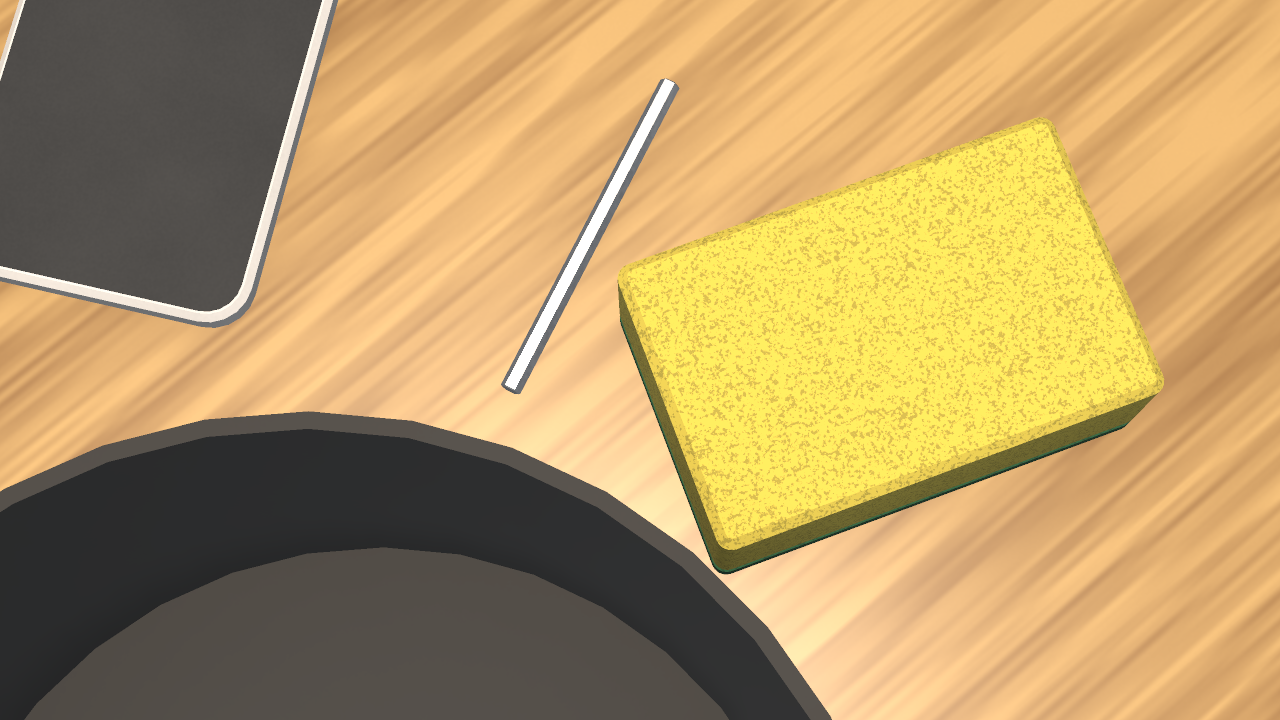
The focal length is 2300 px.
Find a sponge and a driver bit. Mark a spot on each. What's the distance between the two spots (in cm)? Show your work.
Sponge: at (885, 344), depth ≈ 46.7 cm
Driver bit: at (590, 237), depth ≈ 50.7 cm
Difference in the image plane ≈ 6.5 cm
Depth difference = 50.7 - 46.7 = 4.0 cm
Straight-line distance = √(difference in the image plane² + depth difference²) = √(6.5² + 4.0²) = 7.6 cm
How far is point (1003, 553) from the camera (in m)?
0.49
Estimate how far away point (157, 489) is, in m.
0.41
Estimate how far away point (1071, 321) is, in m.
0.47
